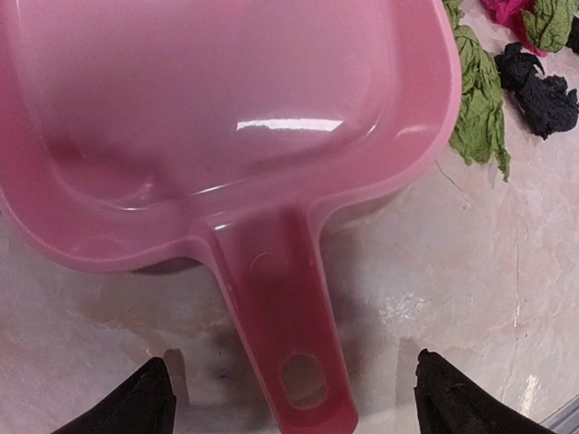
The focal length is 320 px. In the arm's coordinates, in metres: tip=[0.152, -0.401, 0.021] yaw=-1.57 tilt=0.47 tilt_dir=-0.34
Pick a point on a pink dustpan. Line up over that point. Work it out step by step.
Pink dustpan: pixel (202, 130)
Going straight down, the gripper lands at: (288, 359)
Offset right in the image ≈ -0.027 m
Offset up in the image ≈ 0.080 m
Image right, in the arm's axes = (cos(yaw), sin(yaw)) = (cos(-1.57), sin(-1.57)) = (0.001, -1.000)
Image up, in the arm's axes = (-sin(yaw), cos(yaw)) = (1.000, 0.001)
Move = offset right × image right + offset up × image up = -0.027 × (0.001, -1.000) + 0.080 × (1.000, 0.001) = (0.080, 0.027) m
New position = tip + move = (0.152, -0.401) + (0.080, 0.027) = (0.232, -0.374) m
Distance to move = √(0.080² + 0.027²) = 0.084 m
Lined up before moving (within 0.02 m)? 0.084 ≥ 0.02, so no
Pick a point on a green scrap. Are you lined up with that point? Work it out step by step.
Green scrap: pixel (477, 139)
Going straight down, the gripper lands at: (288, 359)
Offset right in the image ≈ 0.080 m
Offset up in the image ≈ 0.080 m
Image right, in the arm's axes = (cos(yaw), sin(yaw)) = (cos(-1.57), sin(-1.57)) = (0.001, -1.000)
Image up, in the arm's axes = (-sin(yaw), cos(yaw)) = (1.000, 0.001)
Move = offset right × image right + offset up × image up = 0.080 × (0.001, -1.000) + 0.080 × (1.000, 0.001) = (0.080, -0.080) m
New position = tip + move = (0.152, -0.401) + (0.080, -0.080) = (0.232, -0.481) m
Distance to move = √(0.080² + (-0.080)²) = 0.113 m
Lined up (within 0.02 m)? 0.113 ≥ 0.02, so no
